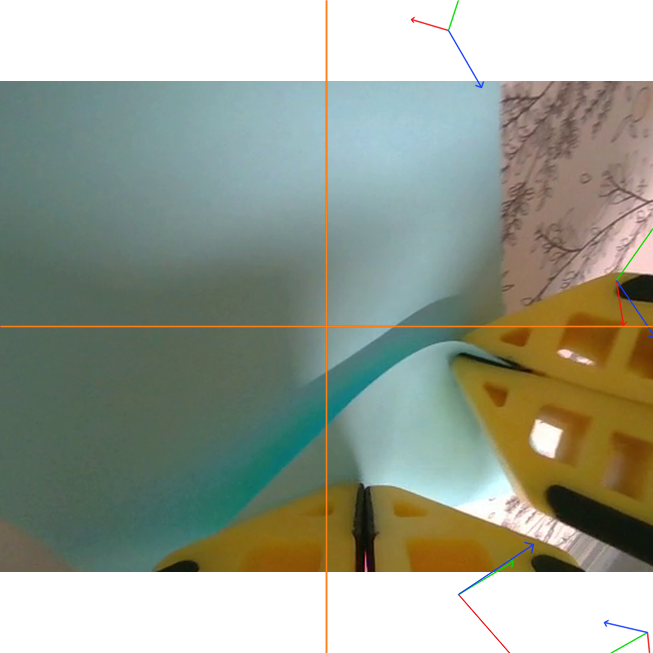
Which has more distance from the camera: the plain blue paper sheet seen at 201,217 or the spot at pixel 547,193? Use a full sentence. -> In terms of distance to the camera, between the spot at pixel 547,193 and the plain blue paper sheet seen at 201,217 the larger belongs to the spot at pixel 547,193.
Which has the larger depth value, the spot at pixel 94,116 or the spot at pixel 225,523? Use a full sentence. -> Of the spot at pixel 94,116 and the spot at pixel 225,523, the more remote from the camera is the spot at pixel 225,523.
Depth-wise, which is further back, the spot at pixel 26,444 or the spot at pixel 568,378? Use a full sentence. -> Of the spot at pixel 26,444 and the spot at pixel 568,378, the one sitting further away is the spot at pixel 568,378.
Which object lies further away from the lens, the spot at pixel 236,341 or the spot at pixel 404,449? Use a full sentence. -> Between the spot at pixel 236,341 and the spot at pixel 404,449, the more distant from the lens is the spot at pixel 404,449.
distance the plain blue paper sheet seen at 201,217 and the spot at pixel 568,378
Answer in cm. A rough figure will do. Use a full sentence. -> The vector from the plain blue paper sheet seen at 201,217 to the spot at pixel 568,378 has a length of 7 centimeters.
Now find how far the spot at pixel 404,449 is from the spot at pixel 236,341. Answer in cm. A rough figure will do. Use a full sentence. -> The real-world distance between the spot at pixel 236,341 and the spot at pixel 404,449 is approximately 5 centimeters.
